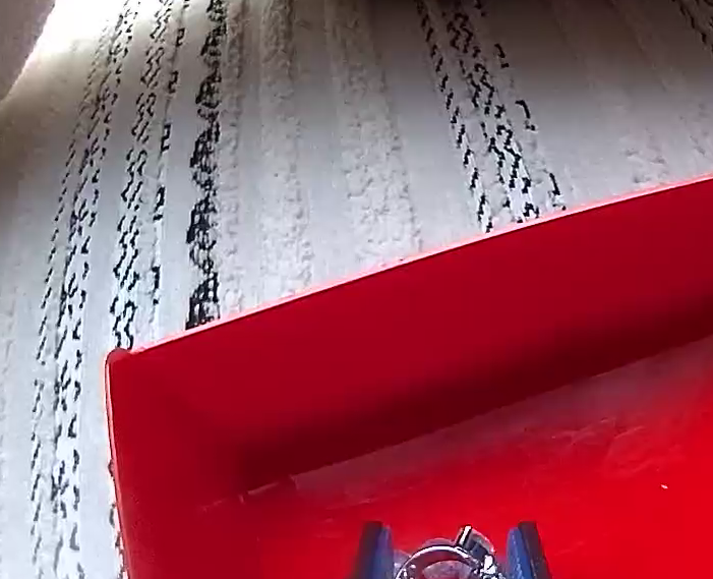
Tell me the distance between the camera and the spot at pixel column 28, row 141.
(A) 0.408 meters
(B) 0.249 meters
Answer:
B
Compute the depth difference, the spot at pixel column 318, row 516 minus the spot at pixel column 391, row 286.
(A) 0.016 meters
(B) 0.009 meters
(C) 0.027 meters
Answer:
C
Could you check which is nearer to the camera, the spot at pixel column 322, row 413 or the spot at pixel column 613, row 136?
(A) the spot at pixel column 322, row 413
(B) the spot at pixel column 613, row 136
Answer:
A
Distance of the spot at pixel column 510, row 400 relative to the spot at pixel column 28, row 141?
(A) 0.232 meters
(B) 0.095 meters
(C) 0.061 meters
(D) 0.149 meters
Answer:
A
what depth is the spot at pixel column 510, row 400 at
(A) 0.147 meters
(B) 1.081 meters
(C) 0.286 meters
(D) 0.556 meters
Answer:
A
Less than 0.2 meters from the camera: is that where the spot at pixel column 52, row 554 is?
(A) Yes
(B) No
Answer:
A
